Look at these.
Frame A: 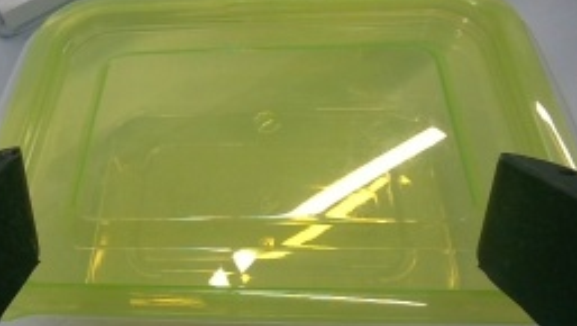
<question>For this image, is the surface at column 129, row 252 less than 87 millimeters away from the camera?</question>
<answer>no</answer>
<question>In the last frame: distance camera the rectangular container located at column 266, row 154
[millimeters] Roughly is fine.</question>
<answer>approximately 186 millimeters</answer>
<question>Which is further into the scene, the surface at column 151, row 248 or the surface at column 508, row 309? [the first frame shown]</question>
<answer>the surface at column 151, row 248</answer>
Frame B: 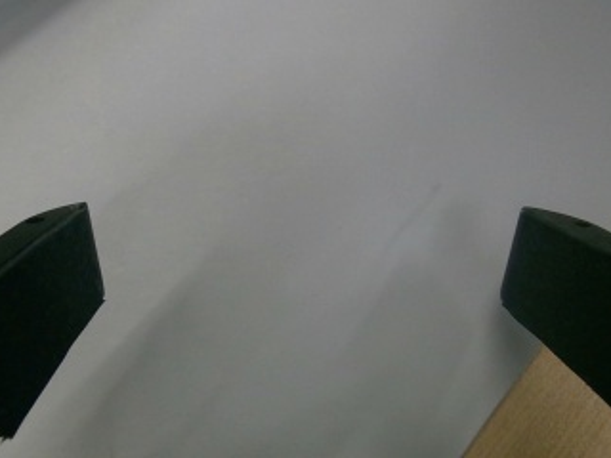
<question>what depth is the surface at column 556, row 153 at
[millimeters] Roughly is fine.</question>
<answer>approximately 131 millimeters</answer>
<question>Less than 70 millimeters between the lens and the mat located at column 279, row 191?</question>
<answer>no</answer>
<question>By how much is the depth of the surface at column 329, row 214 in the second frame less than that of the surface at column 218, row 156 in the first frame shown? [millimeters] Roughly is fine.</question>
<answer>59 millimeters</answer>
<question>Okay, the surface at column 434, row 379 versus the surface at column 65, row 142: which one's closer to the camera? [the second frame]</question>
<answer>the surface at column 434, row 379</answer>
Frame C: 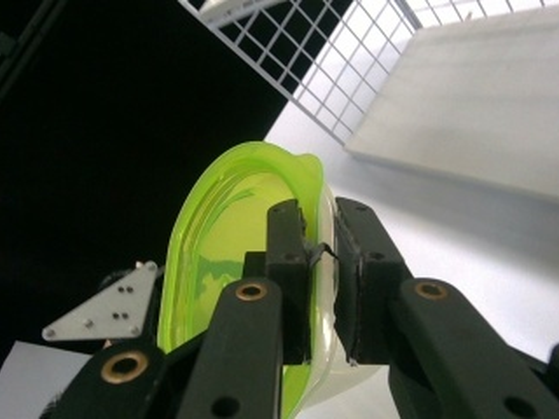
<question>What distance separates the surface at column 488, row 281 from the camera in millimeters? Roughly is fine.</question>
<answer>approximately 242 millimeters</answer>
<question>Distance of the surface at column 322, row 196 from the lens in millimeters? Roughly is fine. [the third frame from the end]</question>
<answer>approximately 177 millimeters</answer>
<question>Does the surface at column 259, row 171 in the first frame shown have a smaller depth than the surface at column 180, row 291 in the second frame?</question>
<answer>no</answer>
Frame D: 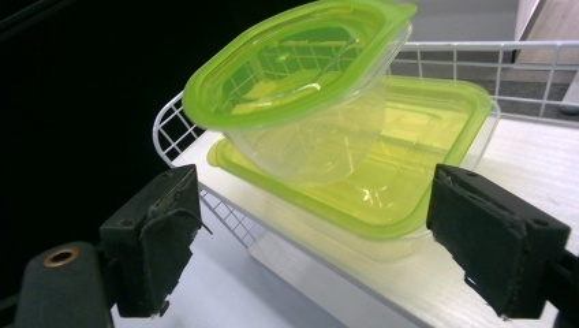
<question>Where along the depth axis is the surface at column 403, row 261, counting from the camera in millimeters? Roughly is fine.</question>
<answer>approximately 160 millimeters</answer>
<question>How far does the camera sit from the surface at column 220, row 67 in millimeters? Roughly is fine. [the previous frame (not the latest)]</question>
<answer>approximately 1163 millimeters</answer>
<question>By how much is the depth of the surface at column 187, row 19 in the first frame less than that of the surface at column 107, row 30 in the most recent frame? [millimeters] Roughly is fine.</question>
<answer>787 millimeters</answer>
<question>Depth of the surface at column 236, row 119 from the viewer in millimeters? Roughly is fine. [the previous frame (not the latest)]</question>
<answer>approximately 1234 millimeters</answer>
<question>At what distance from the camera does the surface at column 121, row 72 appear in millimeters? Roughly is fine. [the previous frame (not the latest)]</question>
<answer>approximately 1042 millimeters</answer>
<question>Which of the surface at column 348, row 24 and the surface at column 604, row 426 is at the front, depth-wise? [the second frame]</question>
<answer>the surface at column 604, row 426</answer>
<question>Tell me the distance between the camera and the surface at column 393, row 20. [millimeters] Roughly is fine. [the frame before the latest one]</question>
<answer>approximately 457 millimeters</answer>
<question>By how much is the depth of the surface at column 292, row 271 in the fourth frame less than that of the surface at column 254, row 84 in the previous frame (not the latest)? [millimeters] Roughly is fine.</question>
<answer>839 millimeters</answer>
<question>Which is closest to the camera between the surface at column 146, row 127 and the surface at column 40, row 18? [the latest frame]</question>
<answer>the surface at column 40, row 18</answer>
